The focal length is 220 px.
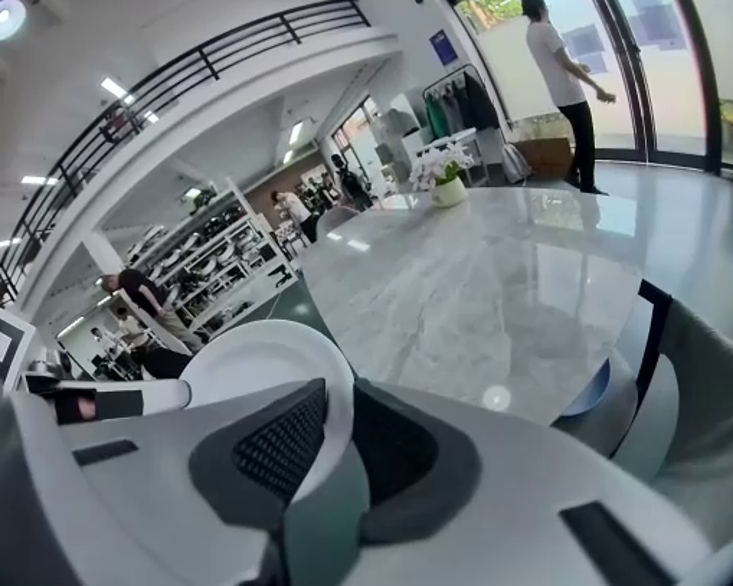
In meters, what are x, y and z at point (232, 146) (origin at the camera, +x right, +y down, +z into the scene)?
(-2.392, -2.658, 2.996)

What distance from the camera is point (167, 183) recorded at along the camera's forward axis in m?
2.500

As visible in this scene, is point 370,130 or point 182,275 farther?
point 370,130

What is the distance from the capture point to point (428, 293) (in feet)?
1.287

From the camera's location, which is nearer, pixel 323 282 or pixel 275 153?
pixel 323 282

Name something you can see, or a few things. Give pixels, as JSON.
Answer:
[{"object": "plate", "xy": [259, 359]}]

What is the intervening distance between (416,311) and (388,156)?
4.297 m

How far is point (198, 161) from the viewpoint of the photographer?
2656 mm

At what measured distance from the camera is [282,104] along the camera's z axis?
238.4 cm

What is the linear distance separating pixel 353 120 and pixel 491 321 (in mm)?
5856

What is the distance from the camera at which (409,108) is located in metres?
2.719

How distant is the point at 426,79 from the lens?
7.692 ft

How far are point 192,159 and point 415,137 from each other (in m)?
3.615

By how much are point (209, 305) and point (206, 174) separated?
2.641 metres

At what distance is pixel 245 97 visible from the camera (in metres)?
1.756

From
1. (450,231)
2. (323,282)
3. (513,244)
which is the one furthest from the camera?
(323,282)

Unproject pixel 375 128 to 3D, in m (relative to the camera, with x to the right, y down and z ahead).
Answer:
(0.231, -3.127, 3.528)

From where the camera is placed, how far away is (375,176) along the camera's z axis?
5161 millimetres
